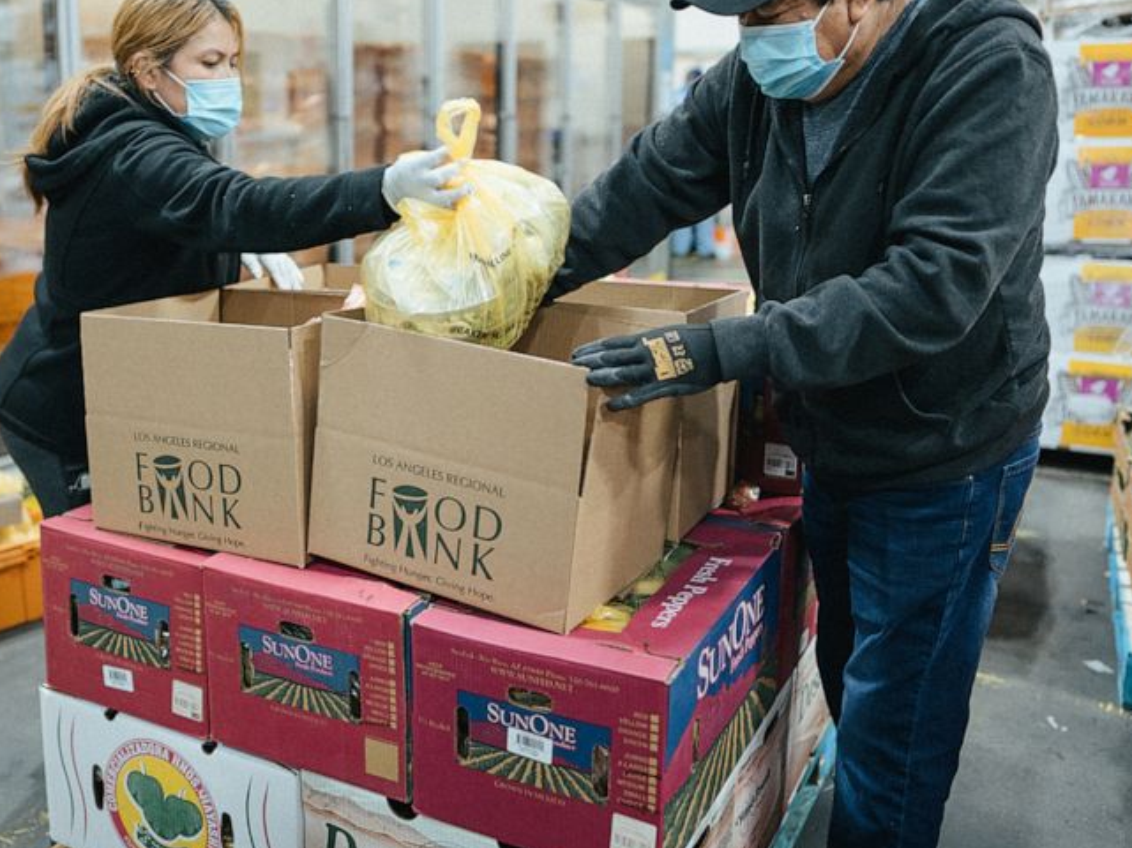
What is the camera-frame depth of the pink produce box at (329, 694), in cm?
145.5
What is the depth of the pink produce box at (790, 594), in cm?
181.5
